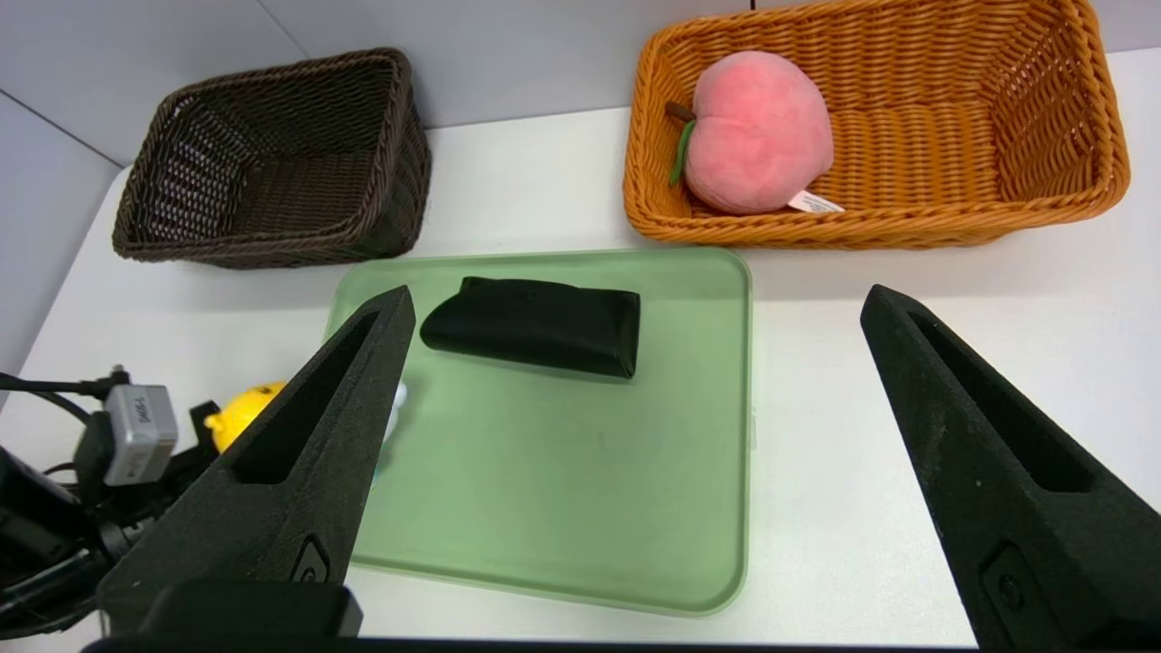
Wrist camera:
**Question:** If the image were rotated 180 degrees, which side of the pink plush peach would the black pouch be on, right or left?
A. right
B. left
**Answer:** A

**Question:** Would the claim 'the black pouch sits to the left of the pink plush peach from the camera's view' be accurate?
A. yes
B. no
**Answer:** A

